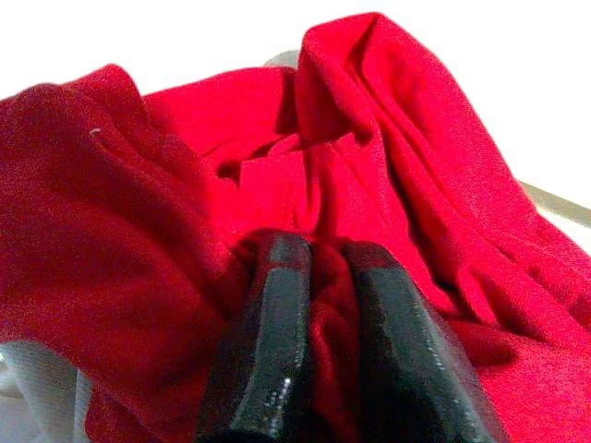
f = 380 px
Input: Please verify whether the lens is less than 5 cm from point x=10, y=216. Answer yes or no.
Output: No
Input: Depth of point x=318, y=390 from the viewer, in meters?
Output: About 0.061 m
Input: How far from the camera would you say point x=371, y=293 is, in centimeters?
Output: About 6.7 cm
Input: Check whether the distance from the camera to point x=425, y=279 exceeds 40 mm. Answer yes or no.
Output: Yes
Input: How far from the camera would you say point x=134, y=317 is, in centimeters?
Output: About 8.3 cm
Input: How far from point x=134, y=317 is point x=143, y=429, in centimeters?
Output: About 2.5 cm
